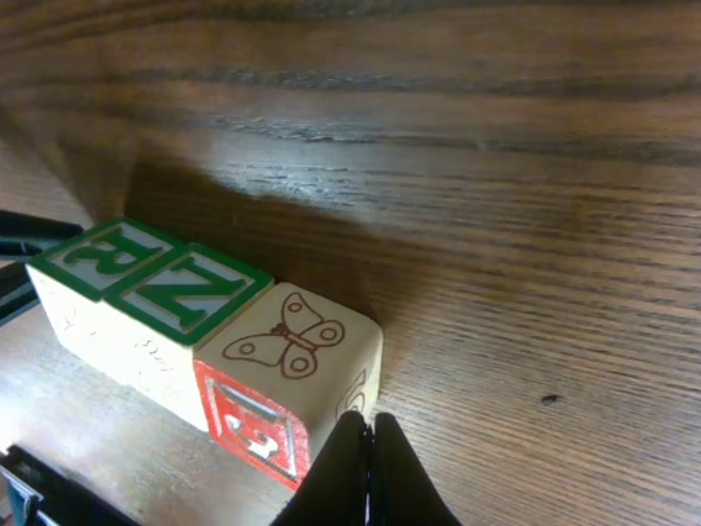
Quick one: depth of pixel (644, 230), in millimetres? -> Depth: 69 millimetres.
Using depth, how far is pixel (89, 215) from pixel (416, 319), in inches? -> They're about 4.6 inches apart.
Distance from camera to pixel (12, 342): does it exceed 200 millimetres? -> yes
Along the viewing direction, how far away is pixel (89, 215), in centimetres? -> I'd estimate 15.7 centimetres.
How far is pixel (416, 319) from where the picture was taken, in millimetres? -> That's 102 millimetres.
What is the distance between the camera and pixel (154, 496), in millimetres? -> Somewhere near 298 millimetres.
